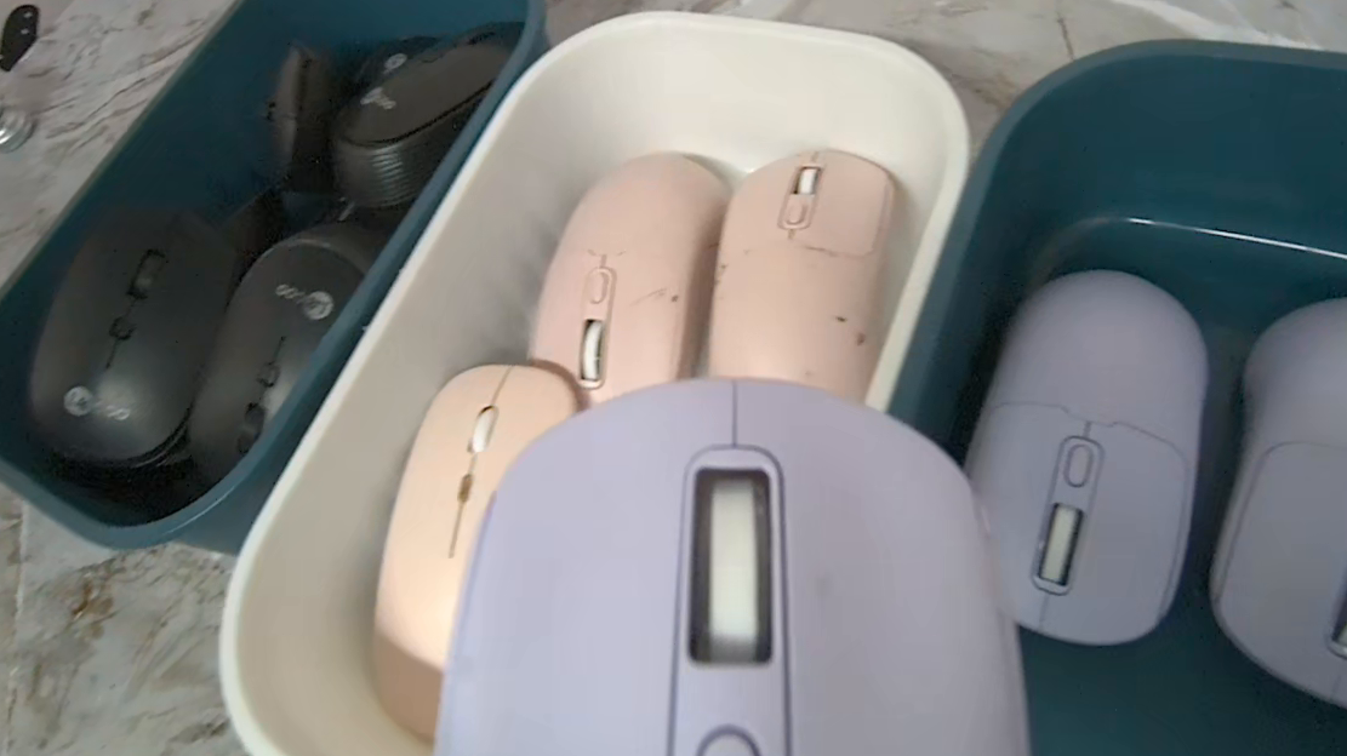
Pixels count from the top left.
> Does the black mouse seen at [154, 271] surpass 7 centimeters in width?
nope
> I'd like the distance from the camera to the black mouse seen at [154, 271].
28.7 centimeters
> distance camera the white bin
29.7 centimeters
